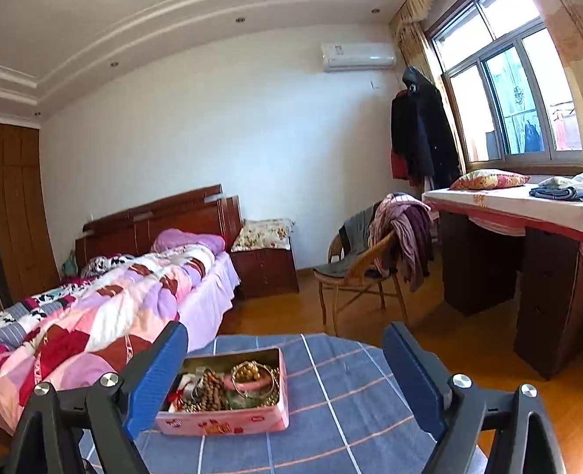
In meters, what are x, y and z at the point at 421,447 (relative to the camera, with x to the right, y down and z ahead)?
(0.144, 0.224, 0.198)

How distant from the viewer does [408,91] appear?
1.958 m

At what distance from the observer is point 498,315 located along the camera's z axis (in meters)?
1.227

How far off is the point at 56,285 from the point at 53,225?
31.15 inches

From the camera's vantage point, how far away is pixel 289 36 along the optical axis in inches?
91.97

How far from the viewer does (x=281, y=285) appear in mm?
2276

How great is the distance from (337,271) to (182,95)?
2.393 meters

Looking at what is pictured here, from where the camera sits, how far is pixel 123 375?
71 mm

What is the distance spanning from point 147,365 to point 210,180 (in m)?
2.599

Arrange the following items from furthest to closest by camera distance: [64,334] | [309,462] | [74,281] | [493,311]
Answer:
[74,281] → [493,311] → [64,334] → [309,462]

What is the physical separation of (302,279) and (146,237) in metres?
1.580

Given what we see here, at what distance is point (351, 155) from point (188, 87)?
6.080ft

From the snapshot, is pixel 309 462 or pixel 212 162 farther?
pixel 212 162

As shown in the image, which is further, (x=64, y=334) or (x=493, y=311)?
(x=493, y=311)

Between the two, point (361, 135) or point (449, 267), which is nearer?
point (449, 267)

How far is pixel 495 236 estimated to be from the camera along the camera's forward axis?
49.17 inches

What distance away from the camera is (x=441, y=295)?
5.502 ft

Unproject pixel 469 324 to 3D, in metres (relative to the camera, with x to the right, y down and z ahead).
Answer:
(1.043, 0.494, 1.252)

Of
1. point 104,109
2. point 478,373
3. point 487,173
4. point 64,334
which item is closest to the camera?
point 64,334

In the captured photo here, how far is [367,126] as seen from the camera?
248.3cm

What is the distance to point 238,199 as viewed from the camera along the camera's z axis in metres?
2.416

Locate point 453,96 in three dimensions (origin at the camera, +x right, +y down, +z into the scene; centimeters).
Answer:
(160.6, -141.0, 204.9)

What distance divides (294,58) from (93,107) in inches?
96.72
